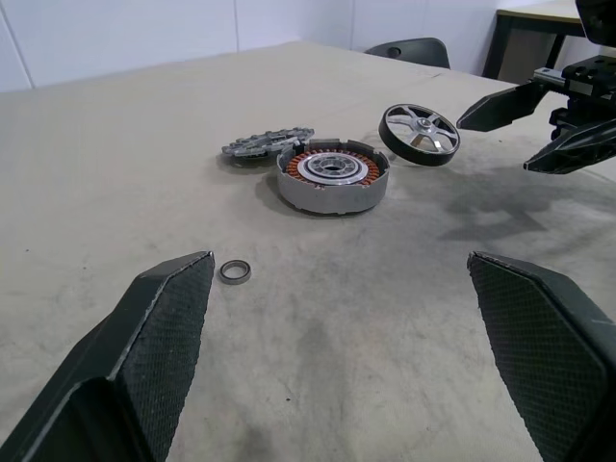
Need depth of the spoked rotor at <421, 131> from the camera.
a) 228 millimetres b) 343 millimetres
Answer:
b
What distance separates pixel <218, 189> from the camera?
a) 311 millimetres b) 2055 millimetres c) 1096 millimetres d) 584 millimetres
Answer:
a
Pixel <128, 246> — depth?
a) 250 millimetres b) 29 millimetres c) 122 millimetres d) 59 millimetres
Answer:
a
